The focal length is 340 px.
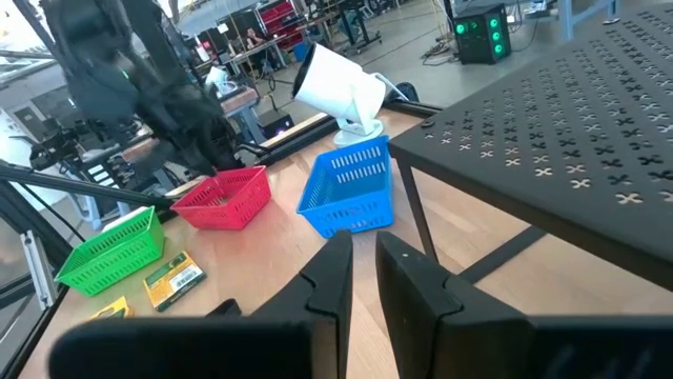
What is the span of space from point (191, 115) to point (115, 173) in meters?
1.742

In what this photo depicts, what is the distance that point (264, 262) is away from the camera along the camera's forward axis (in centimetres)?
44.2

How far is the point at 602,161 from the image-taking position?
13.5 centimetres

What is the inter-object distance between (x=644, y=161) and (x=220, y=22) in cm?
475.0

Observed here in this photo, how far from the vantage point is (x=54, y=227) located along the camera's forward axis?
0.656m

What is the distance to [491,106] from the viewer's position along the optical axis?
0.701 feet

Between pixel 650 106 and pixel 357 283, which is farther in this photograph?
pixel 357 283

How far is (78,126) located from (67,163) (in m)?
0.383

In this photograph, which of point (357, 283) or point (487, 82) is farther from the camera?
point (487, 82)

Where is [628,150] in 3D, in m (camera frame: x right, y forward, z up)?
(0.117, 0.135, 0.015)

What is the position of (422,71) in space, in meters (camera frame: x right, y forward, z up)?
(0.992, 3.882, 1.324)

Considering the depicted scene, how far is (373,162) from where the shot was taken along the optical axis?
0.508 metres

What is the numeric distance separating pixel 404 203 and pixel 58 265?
2.188 feet

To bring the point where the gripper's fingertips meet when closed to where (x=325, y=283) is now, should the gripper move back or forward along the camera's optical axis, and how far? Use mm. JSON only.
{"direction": "back", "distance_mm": 40}

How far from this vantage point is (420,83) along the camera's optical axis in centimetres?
356.7

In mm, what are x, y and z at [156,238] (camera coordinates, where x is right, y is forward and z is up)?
(-302, 573, -86)

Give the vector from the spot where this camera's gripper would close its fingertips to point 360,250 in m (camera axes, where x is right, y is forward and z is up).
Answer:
(0.018, 0.281, -0.053)

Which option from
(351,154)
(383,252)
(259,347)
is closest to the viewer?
(259,347)

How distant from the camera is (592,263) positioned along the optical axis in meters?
0.267

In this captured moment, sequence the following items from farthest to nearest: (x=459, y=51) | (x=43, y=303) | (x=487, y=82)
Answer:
1. (x=459, y=51)
2. (x=487, y=82)
3. (x=43, y=303)

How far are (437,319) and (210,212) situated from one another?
0.520 metres

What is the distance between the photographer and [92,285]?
537mm

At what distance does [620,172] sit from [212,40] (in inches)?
185.47

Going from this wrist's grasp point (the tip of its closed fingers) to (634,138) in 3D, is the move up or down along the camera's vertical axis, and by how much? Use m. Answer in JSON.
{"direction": "up", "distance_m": 0.039}

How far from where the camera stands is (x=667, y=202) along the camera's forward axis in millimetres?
108

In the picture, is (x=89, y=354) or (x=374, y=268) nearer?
(x=89, y=354)

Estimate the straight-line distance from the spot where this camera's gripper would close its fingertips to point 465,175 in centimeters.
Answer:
7.9
